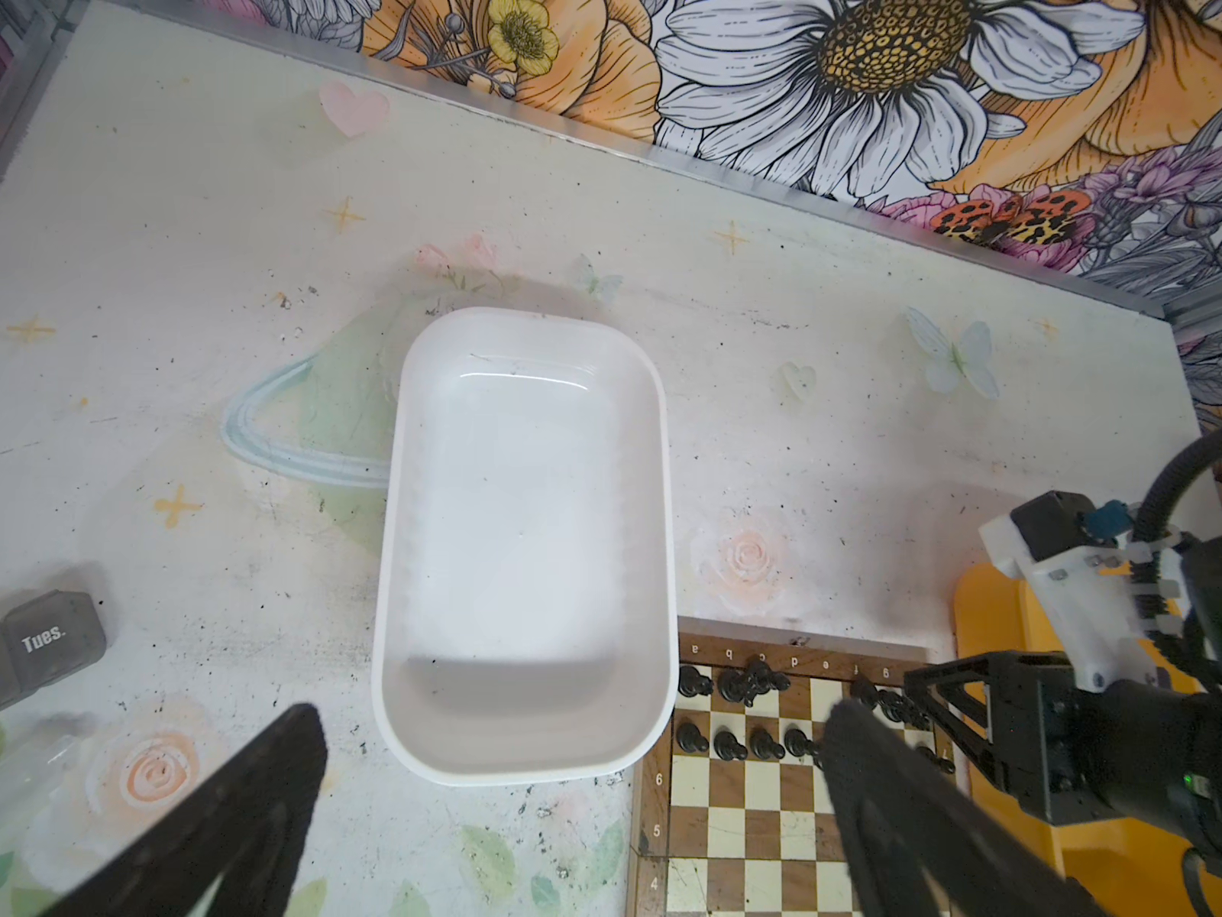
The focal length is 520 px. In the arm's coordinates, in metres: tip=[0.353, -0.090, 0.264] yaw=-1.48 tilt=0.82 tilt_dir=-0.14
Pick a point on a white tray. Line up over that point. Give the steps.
White tray: pixel (527, 594)
Spot straight below the gripper: (476, 662)
Gap right in the picture ≈ 0.031 m
Gap up in the picture ≈ 0.039 m
Picture right, in the arm's axes = (cos(yaw), sin(yaw)) = (cos(-1.48), sin(-1.48)) = (0.091, -0.996)
Picture up, in the arm's axes = (-sin(yaw), cos(yaw)) = (0.996, 0.091)
Move = gap right × picture right + gap up × picture up = 0.031 × (0.091, -0.996) + 0.039 × (0.996, 0.091) = (0.042, -0.027) m
Target = tip + move = (0.353, -0.090) + (0.042, -0.027) = (0.395, -0.117) m
Distance to move = √(0.042² + (-0.027)²) = 0.050 m
Lined up before moving (within 0.02 m)? 0.050 ≥ 0.02, so no
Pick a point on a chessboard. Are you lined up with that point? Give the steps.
Chessboard: pixel (735, 835)
Spot straight below the gripper: (476, 662)
Gap right in the picture ≈ 0.165 m
Gap up in the picture ≈ -0.096 m
Picture right, in the arm's axes = (cos(yaw), sin(yaw)) = (cos(-1.48), sin(-1.48)) = (0.091, -0.996)
Picture up, in the arm's axes = (-sin(yaw), cos(yaw)) = (0.996, 0.091)
Move = gap right × picture right + gap up × picture up = 0.165 × (0.091, -0.996) + (-0.096) × (0.996, 0.091) = (-0.081, -0.173) m
Target = tip + move = (0.353, -0.090) + (-0.081, -0.173) = (0.272, -0.263) m
Distance to move = √((-0.081)² + (-0.173)²) = 0.191 m
Lined up (within 0.02 m)? 0.191 ≥ 0.02, so no
